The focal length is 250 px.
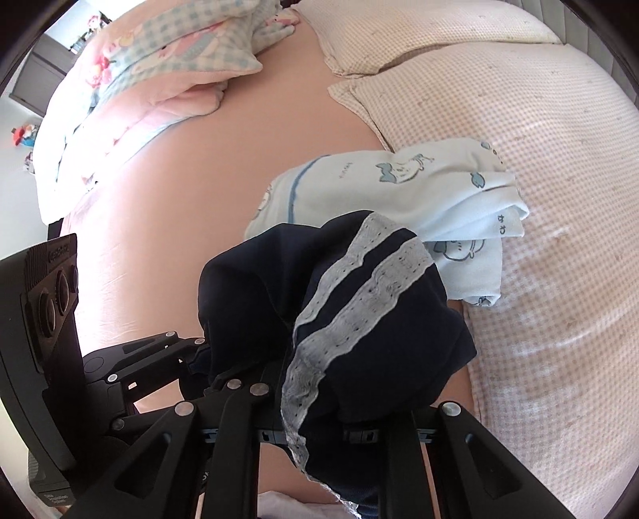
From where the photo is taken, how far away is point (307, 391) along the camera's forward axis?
0.072m

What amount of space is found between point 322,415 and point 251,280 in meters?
0.067

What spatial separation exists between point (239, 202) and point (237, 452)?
0.278m

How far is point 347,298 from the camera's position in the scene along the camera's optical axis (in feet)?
0.253

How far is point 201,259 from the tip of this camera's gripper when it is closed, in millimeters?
221

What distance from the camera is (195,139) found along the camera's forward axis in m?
0.359

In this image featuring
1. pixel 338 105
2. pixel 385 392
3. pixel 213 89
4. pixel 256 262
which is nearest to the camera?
pixel 385 392

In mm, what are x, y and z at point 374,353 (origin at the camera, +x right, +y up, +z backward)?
(16, -22, -69)

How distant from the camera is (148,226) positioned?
0.351 metres

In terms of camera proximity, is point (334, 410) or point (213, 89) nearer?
point (334, 410)

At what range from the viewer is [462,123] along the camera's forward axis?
0.551 ft

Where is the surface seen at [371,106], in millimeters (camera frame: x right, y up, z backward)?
(60, 198, -232)

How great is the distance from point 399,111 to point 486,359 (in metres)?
0.244

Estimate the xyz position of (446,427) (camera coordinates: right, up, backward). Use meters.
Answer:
(0.041, -0.049, -0.063)

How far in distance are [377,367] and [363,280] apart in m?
0.027

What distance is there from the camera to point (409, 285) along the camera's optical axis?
73mm

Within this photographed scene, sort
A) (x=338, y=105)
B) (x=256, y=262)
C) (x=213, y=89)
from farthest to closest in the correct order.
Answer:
1. (x=213, y=89)
2. (x=338, y=105)
3. (x=256, y=262)

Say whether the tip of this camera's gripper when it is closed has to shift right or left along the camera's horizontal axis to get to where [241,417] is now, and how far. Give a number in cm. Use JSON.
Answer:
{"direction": "left", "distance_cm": 2.6}

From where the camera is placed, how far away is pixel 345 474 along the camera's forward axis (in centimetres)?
7.3

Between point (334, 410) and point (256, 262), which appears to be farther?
point (256, 262)

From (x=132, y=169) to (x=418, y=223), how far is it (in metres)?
0.668

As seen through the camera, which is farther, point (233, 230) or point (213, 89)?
point (213, 89)

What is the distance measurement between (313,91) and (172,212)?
0.283m

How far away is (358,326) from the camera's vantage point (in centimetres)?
7.2

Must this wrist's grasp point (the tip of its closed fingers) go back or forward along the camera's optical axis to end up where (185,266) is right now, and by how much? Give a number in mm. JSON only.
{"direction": "forward", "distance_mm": 163}

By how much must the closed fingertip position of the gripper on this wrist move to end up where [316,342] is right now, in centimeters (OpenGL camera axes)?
(-0.2, 1.7, 5.5)

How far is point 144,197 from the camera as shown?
383 millimetres
